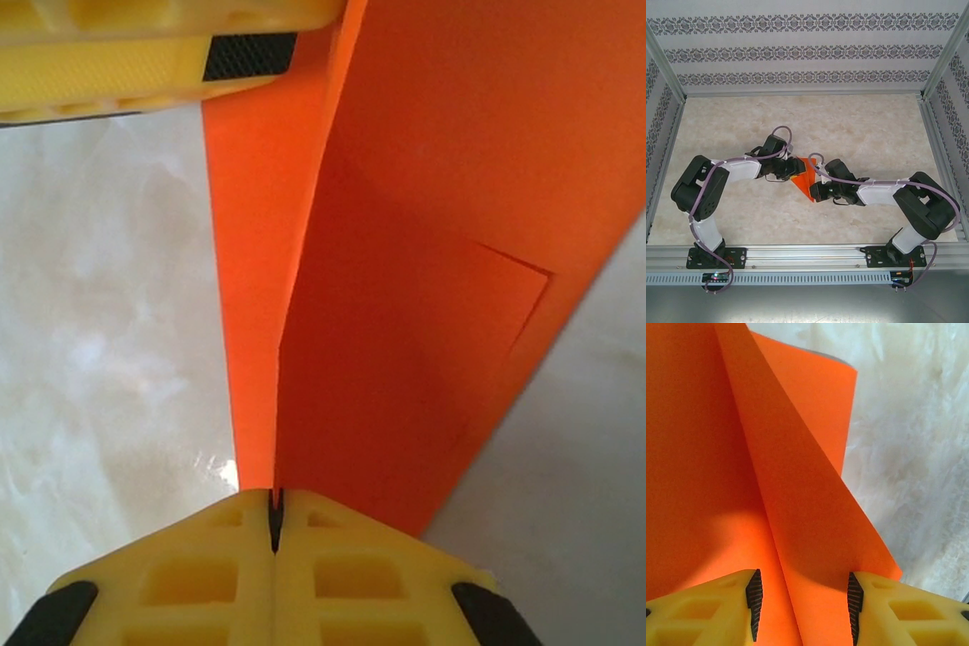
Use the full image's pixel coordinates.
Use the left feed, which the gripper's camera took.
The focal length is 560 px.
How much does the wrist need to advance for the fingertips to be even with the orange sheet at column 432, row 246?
About 2.3 centimetres.

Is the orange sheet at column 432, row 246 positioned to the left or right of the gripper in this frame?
Right.

